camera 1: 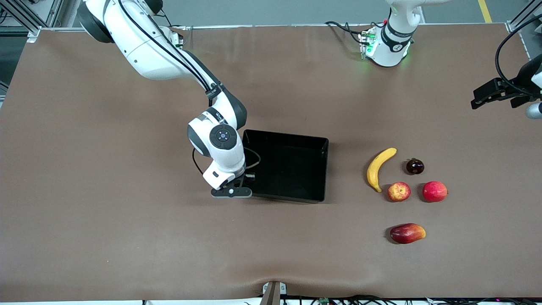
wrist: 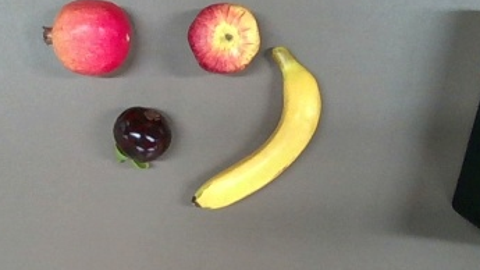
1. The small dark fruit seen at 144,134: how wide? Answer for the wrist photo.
approximately 6.1 cm
